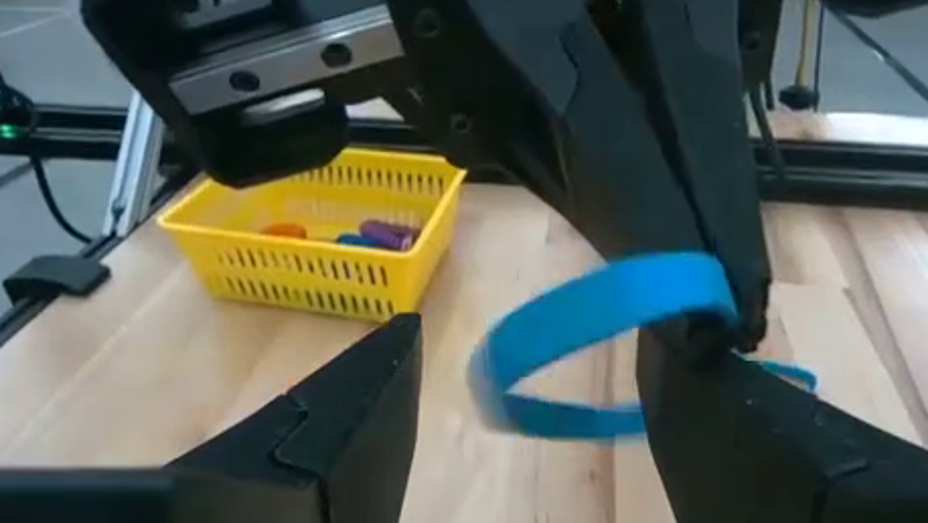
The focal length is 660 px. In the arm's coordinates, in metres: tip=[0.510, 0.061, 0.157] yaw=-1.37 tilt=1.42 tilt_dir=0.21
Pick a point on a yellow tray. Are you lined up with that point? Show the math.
Yellow tray: at (313, 274)
Where the gripper would land if lowered vertically: (544, 337)
Gap right in the image ~ -0.106 m
Gap up in the image ~ 0.211 m
Image right, in the arm's axes = (cos(yaw), sin(yaw)) = (cos(-1.37), sin(-1.37)) = (0.199, -0.980)
Image up, in the arm's axes = (-sin(yaw), cos(yaw)) = (0.980, 0.199)
Move = gap right * image right + gap up * image up = -0.106 * (0.199, -0.980) + 0.211 * (0.980, 0.199) = (0.186, 0.146) m
New position = tip + move = (0.510, 0.061) + (0.186, 0.146) = (0.696, 0.207) m
Length of the move = sqrt(0.186**2 + 0.146**2) = 0.236 m
Lined up (within 0.02 m)? 0.236 >= 0.02, so no
